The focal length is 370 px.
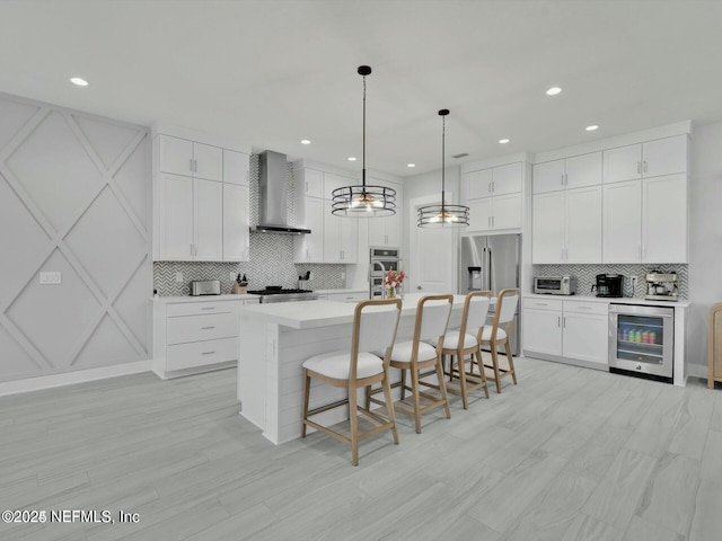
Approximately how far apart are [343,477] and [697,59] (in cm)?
405

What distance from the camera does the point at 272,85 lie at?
3344 mm

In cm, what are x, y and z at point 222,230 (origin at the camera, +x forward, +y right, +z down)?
(481, -180, -52)

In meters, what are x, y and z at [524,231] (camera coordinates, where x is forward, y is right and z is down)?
(5.27, 2.32, -0.55)

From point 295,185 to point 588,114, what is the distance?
3.98 m

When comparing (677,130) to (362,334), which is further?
(677,130)

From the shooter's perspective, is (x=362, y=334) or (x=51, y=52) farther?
(x=51, y=52)

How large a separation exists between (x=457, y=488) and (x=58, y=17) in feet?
12.7

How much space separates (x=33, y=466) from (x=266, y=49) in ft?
10.6

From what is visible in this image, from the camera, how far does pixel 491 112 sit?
393 cm

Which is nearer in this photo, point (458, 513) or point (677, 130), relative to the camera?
point (458, 513)

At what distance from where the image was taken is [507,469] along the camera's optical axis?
7.54ft

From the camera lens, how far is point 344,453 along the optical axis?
2.49 meters

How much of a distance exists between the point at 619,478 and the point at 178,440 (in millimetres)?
2912

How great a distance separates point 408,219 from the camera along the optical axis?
684cm

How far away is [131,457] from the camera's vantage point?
2.45 meters

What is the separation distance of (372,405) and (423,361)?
69 centimetres

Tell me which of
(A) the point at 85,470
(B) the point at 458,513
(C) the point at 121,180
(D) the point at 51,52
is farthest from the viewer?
(C) the point at 121,180

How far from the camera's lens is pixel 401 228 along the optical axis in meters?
6.98

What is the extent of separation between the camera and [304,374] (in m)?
2.70

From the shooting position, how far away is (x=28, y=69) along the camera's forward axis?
3.10 m

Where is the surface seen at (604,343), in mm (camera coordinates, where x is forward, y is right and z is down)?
(4488, 2954, 884)

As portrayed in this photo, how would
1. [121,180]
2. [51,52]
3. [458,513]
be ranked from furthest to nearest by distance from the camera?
[121,180]
[51,52]
[458,513]
